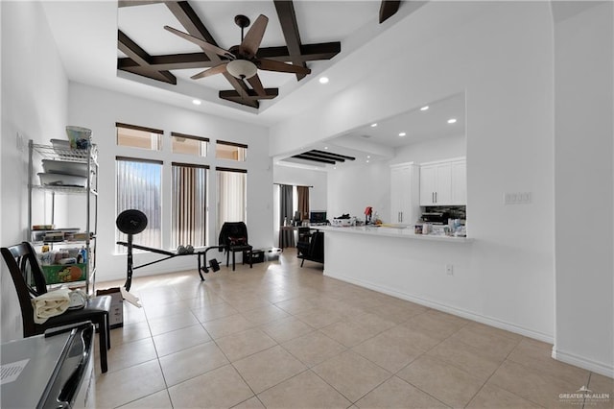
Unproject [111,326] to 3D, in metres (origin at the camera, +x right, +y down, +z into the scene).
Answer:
(-2.05, 1.28, 2.68)

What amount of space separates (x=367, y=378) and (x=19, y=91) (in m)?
3.49

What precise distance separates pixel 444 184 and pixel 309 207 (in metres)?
4.84

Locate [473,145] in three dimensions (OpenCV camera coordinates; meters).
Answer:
(1.86, -0.66, 2.86)

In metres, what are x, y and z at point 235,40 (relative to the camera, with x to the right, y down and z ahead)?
(-1.02, -2.32, 3.63)

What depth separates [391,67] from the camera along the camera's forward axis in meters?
3.57

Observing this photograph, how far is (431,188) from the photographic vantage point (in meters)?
6.55

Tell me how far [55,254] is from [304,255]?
4.00 m

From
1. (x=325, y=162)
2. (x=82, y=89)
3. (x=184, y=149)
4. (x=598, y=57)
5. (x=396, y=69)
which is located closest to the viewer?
(x=598, y=57)

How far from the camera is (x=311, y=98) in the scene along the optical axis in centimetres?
475

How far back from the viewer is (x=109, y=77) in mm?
4082

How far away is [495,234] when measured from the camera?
8.84 ft

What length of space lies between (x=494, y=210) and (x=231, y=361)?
2.94 m

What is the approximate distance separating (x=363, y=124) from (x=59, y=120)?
4.31 m

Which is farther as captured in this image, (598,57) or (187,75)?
(187,75)

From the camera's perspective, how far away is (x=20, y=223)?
2.05 metres

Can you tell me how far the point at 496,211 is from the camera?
106 inches

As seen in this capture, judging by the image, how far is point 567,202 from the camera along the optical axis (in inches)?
82.7

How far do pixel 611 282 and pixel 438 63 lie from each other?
2663mm

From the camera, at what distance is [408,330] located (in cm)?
261

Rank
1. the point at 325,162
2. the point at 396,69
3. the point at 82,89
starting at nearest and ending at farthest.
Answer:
the point at 396,69 < the point at 82,89 < the point at 325,162

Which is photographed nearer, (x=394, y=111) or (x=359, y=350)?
(x=359, y=350)

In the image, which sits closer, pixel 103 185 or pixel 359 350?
pixel 359 350
